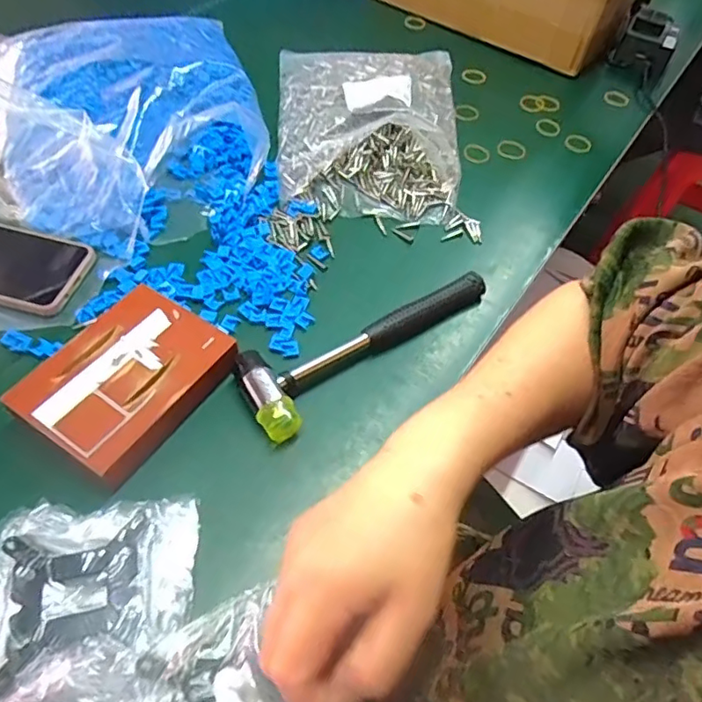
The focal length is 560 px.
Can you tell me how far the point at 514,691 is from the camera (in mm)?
243

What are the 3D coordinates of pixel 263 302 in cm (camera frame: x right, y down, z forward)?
(-7.8, -4.4, 50.1)

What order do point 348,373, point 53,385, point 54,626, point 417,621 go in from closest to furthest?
point 417,621
point 54,626
point 53,385
point 348,373

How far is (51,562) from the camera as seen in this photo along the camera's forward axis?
347mm

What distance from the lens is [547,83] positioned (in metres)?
0.793

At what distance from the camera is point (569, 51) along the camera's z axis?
2.461 ft

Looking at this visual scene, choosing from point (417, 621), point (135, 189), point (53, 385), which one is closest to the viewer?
point (417, 621)

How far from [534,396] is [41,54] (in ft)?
2.060

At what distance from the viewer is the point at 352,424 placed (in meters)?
0.444

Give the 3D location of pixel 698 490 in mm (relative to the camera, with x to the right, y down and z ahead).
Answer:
(140, 56, 226)

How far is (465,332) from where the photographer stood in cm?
50.2

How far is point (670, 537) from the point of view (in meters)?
0.234

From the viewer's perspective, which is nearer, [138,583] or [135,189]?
[138,583]

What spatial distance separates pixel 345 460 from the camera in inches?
16.68

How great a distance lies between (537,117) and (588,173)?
0.113 metres

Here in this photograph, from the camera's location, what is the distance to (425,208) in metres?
0.596

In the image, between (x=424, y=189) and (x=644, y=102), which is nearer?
(x=424, y=189)

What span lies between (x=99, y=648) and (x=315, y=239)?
0.380 meters

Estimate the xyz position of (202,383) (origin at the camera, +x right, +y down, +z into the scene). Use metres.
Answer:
(-0.111, 0.025, 0.421)

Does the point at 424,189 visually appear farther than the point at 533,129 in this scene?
No

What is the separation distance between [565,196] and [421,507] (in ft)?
1.600

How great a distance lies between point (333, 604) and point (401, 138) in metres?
0.525

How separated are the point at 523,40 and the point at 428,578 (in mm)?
769
